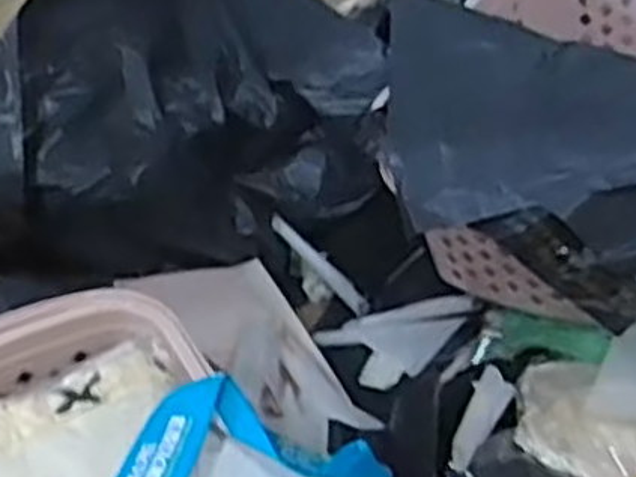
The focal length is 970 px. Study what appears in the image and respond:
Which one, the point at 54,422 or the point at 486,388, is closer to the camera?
the point at 54,422

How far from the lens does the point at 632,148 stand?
32.88 inches

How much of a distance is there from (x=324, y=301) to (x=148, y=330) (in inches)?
14.94

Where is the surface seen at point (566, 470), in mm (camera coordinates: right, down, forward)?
(205, 192, 829)

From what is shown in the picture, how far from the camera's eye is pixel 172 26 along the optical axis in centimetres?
107.8

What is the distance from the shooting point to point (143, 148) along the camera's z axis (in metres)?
0.99

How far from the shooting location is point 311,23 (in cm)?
110.4

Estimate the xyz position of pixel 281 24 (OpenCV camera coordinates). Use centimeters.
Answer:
(-4.1, -24.5, 110.8)

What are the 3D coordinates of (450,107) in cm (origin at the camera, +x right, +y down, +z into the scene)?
(12.8, -12.7, 94.6)

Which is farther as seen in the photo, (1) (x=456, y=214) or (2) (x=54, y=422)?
(1) (x=456, y=214)

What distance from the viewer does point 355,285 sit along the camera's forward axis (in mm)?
1112

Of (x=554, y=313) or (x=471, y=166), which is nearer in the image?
(x=471, y=166)

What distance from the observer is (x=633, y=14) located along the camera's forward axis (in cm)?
114.8

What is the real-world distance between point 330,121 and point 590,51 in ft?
0.95

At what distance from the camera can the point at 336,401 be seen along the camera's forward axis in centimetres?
96.4

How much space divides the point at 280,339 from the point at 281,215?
157 millimetres

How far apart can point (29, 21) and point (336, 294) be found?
0.45 metres

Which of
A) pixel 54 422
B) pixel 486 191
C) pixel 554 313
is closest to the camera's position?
pixel 54 422

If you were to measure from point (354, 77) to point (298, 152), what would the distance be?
108 millimetres

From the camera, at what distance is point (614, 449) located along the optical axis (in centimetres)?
84.3

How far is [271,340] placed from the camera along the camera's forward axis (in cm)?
102.4

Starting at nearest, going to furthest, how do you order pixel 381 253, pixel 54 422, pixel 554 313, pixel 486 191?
pixel 54 422 → pixel 486 191 → pixel 554 313 → pixel 381 253

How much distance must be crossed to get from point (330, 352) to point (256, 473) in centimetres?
39.7
